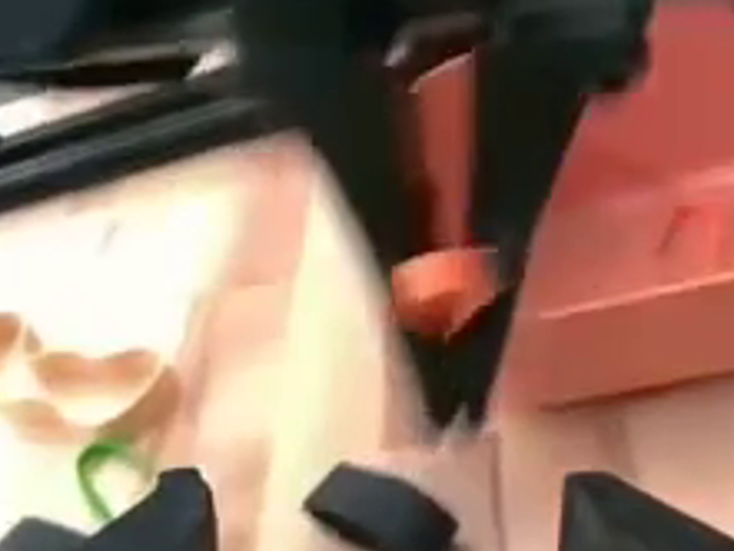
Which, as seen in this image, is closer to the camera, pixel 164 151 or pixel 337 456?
pixel 337 456

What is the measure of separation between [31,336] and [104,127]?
0.204 meters

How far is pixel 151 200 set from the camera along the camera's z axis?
2.002 feet

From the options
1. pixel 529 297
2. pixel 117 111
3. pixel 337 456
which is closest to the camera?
pixel 337 456

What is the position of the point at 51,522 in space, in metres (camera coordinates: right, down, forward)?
(-0.118, 0.092, 0.390)

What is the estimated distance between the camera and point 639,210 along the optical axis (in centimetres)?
45.0

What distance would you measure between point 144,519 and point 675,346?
28.6 cm

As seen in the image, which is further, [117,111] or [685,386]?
[117,111]

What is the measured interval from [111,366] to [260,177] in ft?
0.514

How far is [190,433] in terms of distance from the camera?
1.425ft

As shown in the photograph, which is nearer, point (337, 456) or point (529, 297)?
point (337, 456)

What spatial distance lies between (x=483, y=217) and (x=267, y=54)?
0.048 m

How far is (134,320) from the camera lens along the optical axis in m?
0.518

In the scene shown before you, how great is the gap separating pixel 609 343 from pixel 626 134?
128 mm

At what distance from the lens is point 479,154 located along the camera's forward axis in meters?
0.195

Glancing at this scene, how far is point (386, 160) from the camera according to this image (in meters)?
0.196

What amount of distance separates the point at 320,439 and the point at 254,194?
204 mm

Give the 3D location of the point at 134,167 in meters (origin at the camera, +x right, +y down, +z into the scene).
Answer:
(-0.142, -0.065, 0.647)

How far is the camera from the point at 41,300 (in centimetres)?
56.2

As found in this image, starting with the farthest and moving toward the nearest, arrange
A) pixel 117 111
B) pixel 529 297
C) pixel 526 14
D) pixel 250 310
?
pixel 117 111, pixel 250 310, pixel 529 297, pixel 526 14

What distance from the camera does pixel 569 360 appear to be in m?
0.357

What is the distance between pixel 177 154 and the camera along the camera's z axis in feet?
2.105

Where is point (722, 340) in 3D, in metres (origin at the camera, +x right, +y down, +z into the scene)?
(0.112, 0.021, 0.350)
